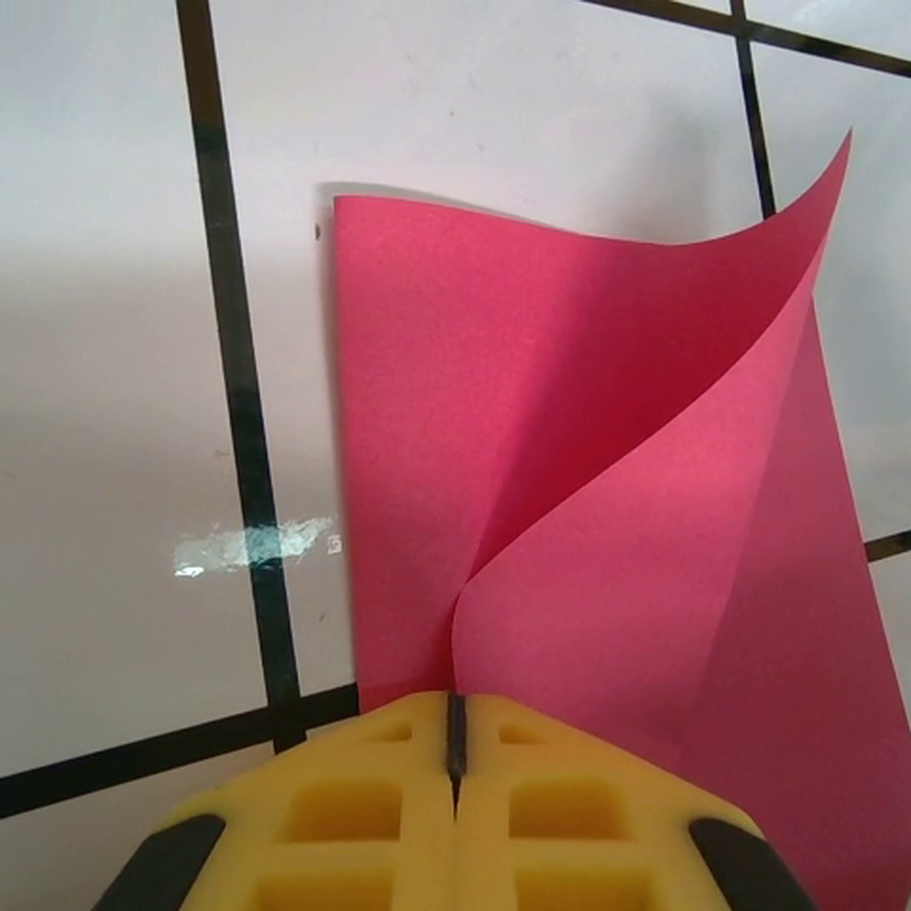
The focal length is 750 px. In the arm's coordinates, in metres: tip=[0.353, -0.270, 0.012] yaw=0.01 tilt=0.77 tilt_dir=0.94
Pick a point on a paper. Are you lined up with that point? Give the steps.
Paper: pixel (604, 530)
Where the gripper would land if it went straight down: (442, 727)
Error right in the image: about 0.023 m
Error up in the image: about 0.026 m
Image right, in the arm's axes = (cos(yaw), sin(yaw)) = (cos(0.01), sin(0.01)) = (1.000, 0.010)
Image up, in the arm's axes = (-sin(yaw), cos(yaw)) = (-0.010, 1.000)
Move = error right * image right + error up * image up = 0.023 * (1.000, 0.010) + 0.026 * (-0.010, 1.000) = (0.023, 0.026) m
Target = tip + move = (0.353, -0.270) + (0.023, 0.026) = (0.376, -0.244) m
Distance to move = sqrt(0.023^2 + 0.026^2) = 0.035 m
Lined up (within 0.02 m)? 0.035 >= 0.02, so no
